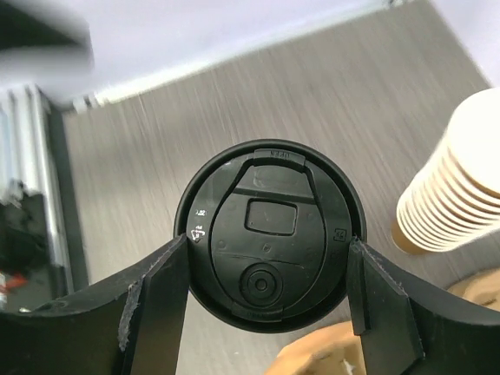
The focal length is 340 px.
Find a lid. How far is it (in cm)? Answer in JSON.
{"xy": [271, 214], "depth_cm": 14.8}
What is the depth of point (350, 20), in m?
0.62
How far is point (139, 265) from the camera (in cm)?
10.8
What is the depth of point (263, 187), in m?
0.15
